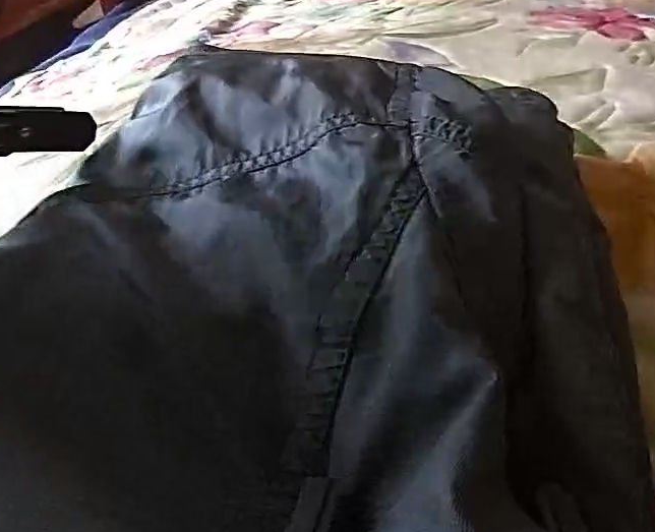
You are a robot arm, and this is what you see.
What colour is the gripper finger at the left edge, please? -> Black
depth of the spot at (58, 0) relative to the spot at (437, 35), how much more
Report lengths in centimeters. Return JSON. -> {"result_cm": 110.5}
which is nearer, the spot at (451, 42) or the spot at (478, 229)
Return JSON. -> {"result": "spot at (478, 229)"}
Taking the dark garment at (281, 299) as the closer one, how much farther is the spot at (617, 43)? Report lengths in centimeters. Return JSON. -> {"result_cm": 35.2}
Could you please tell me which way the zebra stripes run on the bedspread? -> The bedspread doesn't have zebra stripes; it has a floral pattern.
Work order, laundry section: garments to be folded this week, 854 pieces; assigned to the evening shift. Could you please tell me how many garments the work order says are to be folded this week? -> The work order lists 854 pieces to be folded this week.
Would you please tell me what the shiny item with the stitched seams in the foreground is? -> It is a piece of clothing.
